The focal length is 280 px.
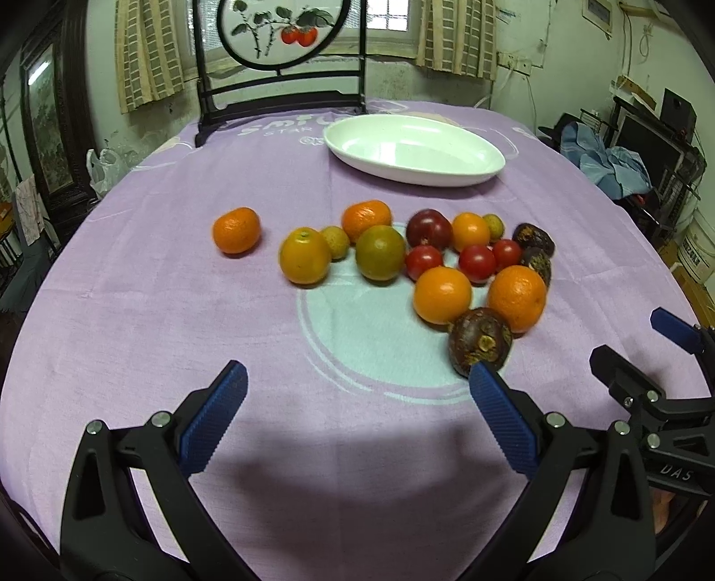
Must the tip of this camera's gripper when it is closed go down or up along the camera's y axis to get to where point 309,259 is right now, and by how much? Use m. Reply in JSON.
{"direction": "up", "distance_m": 0.051}

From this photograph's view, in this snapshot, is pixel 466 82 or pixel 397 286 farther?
pixel 466 82

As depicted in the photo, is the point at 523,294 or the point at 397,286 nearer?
the point at 523,294

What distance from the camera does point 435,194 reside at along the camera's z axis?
29.0 cm

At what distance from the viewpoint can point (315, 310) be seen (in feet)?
0.60

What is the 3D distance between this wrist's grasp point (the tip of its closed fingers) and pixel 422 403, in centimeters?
4.9

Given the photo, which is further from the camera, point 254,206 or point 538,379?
point 254,206

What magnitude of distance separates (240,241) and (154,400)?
5.47 inches

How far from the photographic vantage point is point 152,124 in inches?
34.21

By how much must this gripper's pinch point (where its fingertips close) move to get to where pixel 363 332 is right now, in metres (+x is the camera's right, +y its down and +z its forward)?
(0.004, -0.004, 0.042)

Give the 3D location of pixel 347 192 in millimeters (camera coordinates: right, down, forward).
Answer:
(-11, -98, 284)

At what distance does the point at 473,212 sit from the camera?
10.66 inches

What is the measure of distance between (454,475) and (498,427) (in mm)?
59

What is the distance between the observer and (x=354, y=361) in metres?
0.16

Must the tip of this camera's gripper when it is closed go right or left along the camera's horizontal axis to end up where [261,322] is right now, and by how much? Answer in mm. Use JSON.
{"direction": "left", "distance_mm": 64}

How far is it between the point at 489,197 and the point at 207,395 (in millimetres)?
335

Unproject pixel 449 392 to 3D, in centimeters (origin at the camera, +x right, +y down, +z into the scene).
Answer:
(5.3, 6.3, 14.4)

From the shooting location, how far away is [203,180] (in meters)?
0.31

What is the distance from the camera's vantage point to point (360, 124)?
0.40 m

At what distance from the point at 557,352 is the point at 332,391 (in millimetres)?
161

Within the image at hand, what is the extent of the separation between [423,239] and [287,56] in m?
0.49

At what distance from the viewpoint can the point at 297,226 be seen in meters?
0.24

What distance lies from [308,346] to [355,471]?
0.266 feet

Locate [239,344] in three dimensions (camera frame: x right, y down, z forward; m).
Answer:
(-0.076, 0.039, 0.164)

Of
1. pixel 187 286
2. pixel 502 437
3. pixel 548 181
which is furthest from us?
pixel 548 181

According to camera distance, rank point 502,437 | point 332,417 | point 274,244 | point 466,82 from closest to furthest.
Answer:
point 502,437
point 332,417
point 274,244
point 466,82

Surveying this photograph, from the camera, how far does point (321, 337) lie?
17.0 cm
